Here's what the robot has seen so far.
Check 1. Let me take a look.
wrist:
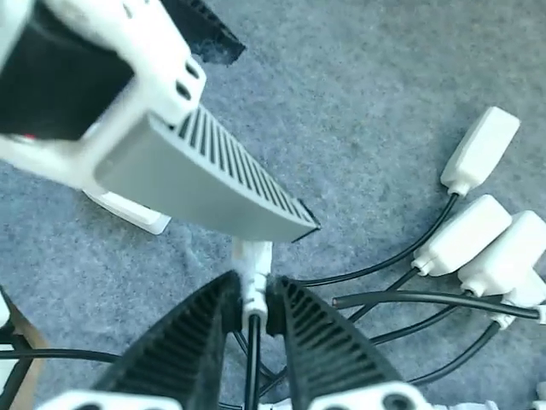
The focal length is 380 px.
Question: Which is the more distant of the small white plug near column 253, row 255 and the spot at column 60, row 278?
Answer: The spot at column 60, row 278 sits farther back.

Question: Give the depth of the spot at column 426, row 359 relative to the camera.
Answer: Around 209 mm.

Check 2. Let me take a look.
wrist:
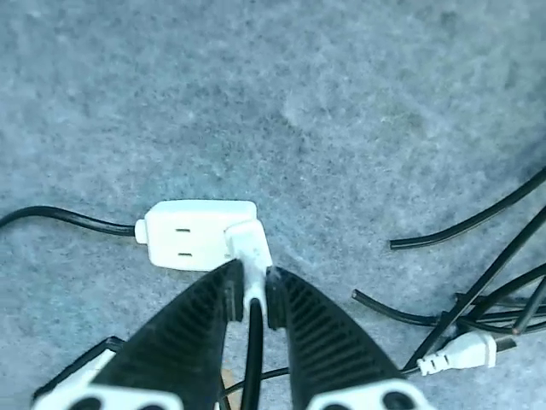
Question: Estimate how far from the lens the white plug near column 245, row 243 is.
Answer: The white plug near column 245, row 243 sits about 147 mm away.

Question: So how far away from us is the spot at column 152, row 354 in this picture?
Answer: Roughly 87 mm.

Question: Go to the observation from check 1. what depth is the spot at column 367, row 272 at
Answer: 218 mm or so.

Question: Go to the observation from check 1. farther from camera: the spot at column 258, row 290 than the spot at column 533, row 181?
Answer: No.

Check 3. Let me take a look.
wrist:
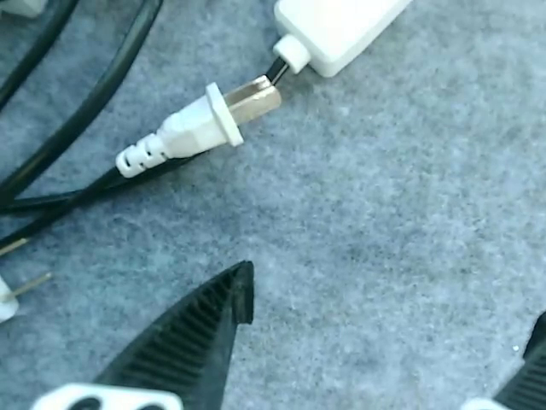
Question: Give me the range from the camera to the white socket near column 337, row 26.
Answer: Estimated at 118 mm.

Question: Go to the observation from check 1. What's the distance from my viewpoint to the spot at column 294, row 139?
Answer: About 257 mm from the camera.

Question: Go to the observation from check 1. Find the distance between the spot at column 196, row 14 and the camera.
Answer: The depth is 136 mm.

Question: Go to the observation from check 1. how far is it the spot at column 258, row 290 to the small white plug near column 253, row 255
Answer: They're about 17 mm apart.

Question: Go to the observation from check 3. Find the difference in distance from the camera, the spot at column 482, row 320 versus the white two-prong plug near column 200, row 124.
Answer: About 30 mm.

